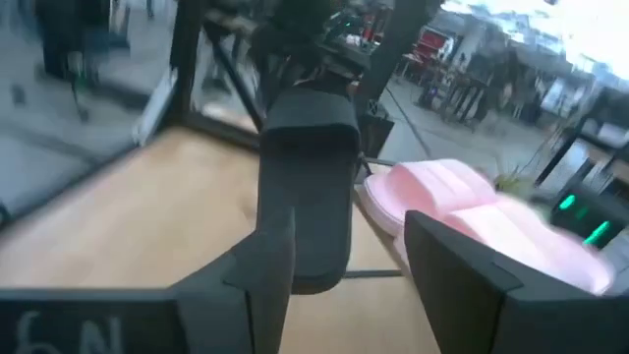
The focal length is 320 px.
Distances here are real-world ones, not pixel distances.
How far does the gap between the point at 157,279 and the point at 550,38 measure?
420.7cm

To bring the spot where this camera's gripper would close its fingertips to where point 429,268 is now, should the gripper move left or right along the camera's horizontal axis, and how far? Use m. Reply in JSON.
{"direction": "right", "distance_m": 0.020}

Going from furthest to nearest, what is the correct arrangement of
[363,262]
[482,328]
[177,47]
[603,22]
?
[603,22] → [177,47] → [363,262] → [482,328]

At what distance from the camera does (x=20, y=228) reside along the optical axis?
1.107 ft

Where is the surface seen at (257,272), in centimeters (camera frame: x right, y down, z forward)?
(-1.2, 2.0, 6.8)

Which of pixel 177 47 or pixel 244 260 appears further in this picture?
pixel 177 47

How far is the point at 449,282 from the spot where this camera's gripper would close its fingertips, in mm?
41

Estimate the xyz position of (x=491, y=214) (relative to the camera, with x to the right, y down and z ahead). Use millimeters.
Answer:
(144, 30, 255)

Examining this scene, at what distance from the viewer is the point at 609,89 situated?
308.6 cm

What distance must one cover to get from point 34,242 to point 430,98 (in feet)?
13.268

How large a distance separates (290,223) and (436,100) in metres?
4.129

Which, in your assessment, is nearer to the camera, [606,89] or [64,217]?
[64,217]

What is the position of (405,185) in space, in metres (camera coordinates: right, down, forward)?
(0.088, 0.007, 0.305)

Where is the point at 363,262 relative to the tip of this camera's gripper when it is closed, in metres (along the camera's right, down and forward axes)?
(0.063, 0.107, 0.367)

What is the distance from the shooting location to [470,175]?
0.315 m

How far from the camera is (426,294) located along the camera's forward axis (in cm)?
8.7

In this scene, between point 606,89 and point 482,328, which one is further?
point 606,89

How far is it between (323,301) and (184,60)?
50.7 cm

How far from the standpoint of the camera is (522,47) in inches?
133.01

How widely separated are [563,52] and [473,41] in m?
0.868

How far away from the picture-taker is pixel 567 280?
0.231 m

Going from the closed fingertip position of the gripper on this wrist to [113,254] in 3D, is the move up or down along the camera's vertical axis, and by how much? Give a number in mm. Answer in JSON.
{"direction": "down", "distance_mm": 66}

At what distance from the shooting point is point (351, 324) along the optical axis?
1.219 ft

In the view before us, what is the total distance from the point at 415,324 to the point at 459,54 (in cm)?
390.8

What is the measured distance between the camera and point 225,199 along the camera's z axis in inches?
19.71

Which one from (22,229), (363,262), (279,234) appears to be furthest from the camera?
(363,262)

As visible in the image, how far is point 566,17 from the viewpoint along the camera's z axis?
317.6 centimetres
